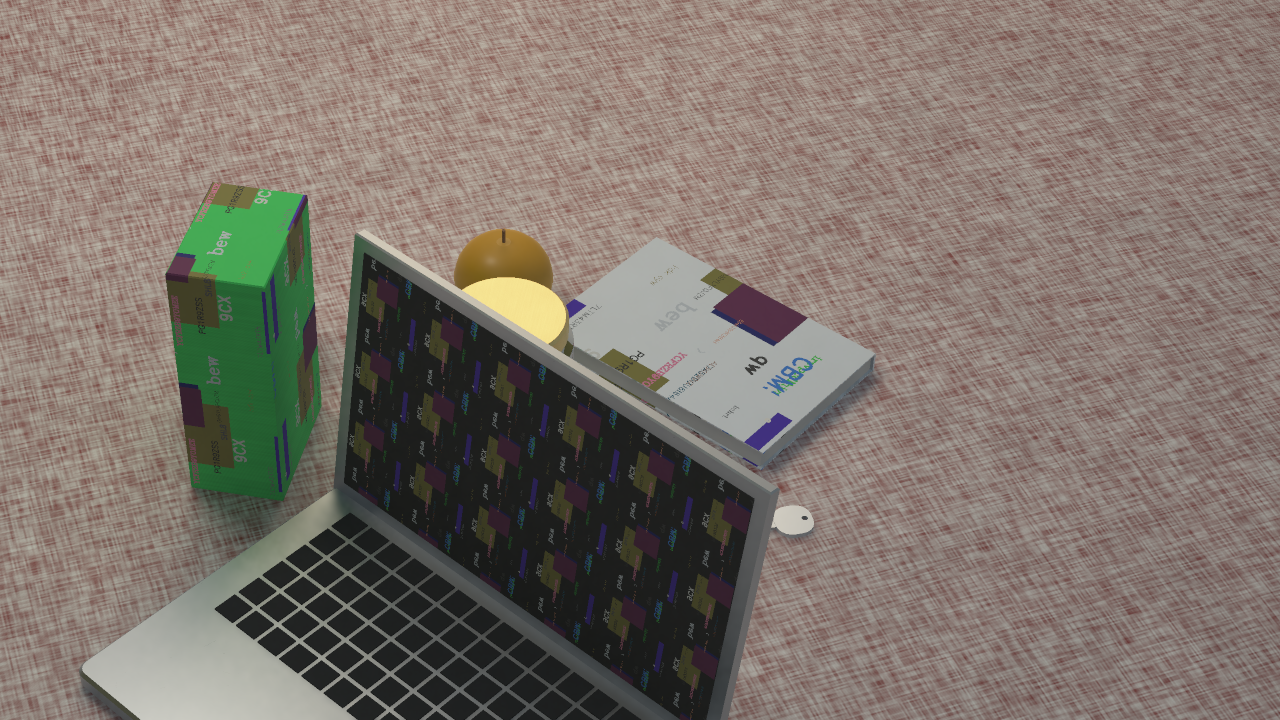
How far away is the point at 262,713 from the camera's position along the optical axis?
1.31m

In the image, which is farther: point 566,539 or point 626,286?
point 626,286

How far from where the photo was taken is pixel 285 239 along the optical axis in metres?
1.37

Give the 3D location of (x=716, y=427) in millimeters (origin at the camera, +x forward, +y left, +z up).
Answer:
(1501, -50, -44)

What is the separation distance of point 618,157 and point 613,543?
1.708 feet

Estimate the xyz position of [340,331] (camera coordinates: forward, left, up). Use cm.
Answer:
(157.9, 20.7, 2.0)

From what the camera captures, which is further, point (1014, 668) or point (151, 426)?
point (151, 426)

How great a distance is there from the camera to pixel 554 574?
4.383 feet

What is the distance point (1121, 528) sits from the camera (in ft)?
4.82

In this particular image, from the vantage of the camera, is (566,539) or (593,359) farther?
(593,359)

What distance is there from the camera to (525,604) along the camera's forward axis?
53.72 inches

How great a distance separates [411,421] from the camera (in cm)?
137.2

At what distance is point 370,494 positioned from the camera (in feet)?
4.68

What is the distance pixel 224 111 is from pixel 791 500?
0.58 metres

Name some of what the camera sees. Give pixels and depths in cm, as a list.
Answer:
- box (246,339): 136.6 cm
- key (793,521): 145.6 cm

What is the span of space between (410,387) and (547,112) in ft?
1.56

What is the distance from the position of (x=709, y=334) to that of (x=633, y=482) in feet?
1.06

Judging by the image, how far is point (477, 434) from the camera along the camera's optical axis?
1335 mm
